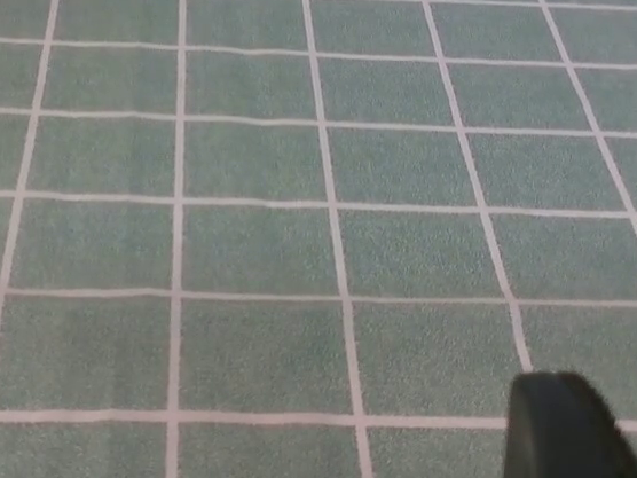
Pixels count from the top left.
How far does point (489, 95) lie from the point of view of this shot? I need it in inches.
~14.6 in

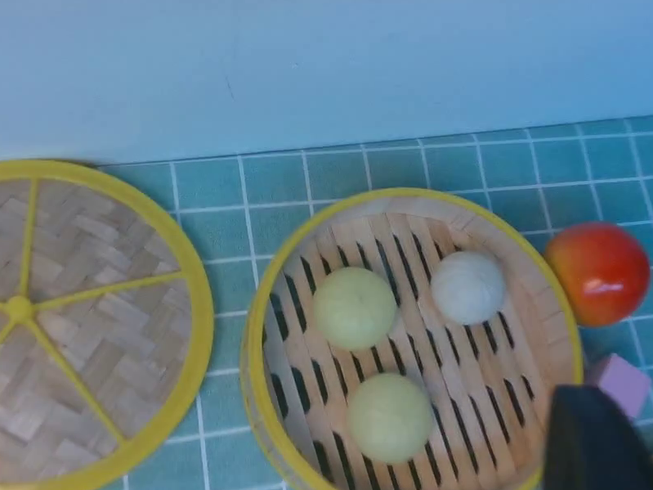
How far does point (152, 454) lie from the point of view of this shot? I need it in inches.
~18.6 in

